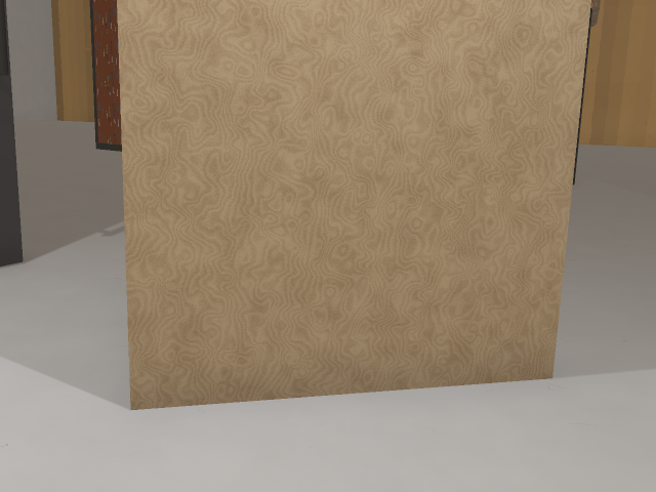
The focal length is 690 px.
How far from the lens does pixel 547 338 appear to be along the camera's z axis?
49.4 centimetres

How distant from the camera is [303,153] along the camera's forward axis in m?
0.424

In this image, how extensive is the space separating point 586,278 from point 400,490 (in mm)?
529

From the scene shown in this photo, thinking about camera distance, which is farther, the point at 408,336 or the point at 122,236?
the point at 122,236

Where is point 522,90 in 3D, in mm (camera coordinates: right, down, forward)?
(127, -102, 449)

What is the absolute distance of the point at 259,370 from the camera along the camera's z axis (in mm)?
447

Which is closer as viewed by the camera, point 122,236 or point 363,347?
point 363,347

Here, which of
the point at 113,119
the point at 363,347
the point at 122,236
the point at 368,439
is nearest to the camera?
the point at 368,439

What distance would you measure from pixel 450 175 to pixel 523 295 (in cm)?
10.4

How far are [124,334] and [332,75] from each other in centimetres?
28.9

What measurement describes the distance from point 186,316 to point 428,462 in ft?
0.559

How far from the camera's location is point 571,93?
0.458 metres

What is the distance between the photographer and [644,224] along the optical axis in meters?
1.183

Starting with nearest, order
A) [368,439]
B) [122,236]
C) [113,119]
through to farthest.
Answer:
[368,439], [122,236], [113,119]

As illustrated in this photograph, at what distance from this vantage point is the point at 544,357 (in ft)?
1.630

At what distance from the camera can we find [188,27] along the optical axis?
393 mm

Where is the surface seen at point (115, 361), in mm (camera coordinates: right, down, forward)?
(-158, 86, 511)

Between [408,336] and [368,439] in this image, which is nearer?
[368,439]

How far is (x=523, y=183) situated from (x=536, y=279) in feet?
0.227

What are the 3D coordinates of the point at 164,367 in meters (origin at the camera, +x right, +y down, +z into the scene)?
(-0.103, 0.076, 0.432)

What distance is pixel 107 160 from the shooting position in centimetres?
205.6

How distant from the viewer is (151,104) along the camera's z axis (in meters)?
0.397

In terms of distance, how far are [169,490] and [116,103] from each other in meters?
0.995
